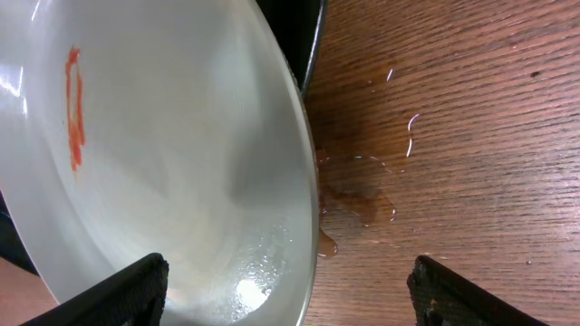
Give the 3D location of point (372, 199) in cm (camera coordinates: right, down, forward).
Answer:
(3.4, 1.5, 11.6)

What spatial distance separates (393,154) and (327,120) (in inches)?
1.07

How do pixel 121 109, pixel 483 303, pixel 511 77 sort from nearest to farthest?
pixel 483 303 → pixel 511 77 → pixel 121 109

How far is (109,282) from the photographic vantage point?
0.233 ft

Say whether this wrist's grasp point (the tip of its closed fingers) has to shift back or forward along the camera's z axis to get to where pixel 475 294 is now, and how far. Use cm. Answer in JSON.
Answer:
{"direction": "back", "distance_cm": 2.8}

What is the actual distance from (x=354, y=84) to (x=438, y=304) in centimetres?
7.2

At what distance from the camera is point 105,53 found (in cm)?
12.4

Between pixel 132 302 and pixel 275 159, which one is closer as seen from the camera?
pixel 132 302

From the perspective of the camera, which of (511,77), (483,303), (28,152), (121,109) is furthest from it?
(28,152)

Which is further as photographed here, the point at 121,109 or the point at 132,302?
the point at 121,109

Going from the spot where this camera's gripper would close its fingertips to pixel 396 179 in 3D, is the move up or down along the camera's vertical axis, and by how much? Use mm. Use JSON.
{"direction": "up", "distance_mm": 28}

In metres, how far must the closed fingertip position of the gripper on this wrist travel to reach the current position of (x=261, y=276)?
0.035

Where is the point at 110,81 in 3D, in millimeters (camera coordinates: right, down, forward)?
(-78, -35, 128)

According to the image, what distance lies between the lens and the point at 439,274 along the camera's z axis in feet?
0.255

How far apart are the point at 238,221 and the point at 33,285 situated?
25.9 centimetres

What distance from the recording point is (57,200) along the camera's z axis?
0.161m

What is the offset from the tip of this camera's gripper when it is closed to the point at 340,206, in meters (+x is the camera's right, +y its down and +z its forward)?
(0.022, -0.016, 0.028)

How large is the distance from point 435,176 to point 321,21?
66mm

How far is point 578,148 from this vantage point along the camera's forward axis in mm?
87

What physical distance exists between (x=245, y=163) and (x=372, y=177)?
0.049m

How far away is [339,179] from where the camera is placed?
0.118m

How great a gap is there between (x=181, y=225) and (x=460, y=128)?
0.122 metres

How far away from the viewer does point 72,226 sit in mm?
163

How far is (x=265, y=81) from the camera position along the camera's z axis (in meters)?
0.100

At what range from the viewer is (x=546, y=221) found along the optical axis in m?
0.097

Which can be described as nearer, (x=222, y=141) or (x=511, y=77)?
(x=511, y=77)

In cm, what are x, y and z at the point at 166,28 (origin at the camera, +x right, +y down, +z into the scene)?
(-4.5, -5.0, 10.9)
